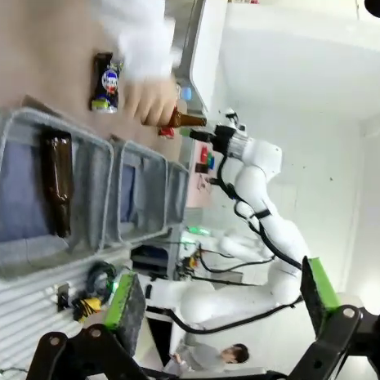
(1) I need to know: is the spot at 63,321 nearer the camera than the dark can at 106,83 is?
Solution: no
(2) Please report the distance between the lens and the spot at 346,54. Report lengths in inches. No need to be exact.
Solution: 83
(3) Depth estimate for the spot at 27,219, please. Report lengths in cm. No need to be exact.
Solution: 44
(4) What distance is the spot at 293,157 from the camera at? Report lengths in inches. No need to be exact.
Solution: 139
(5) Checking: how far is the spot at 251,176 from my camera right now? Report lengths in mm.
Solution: 882
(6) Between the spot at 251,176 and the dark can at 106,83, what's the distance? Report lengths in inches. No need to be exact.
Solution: 20
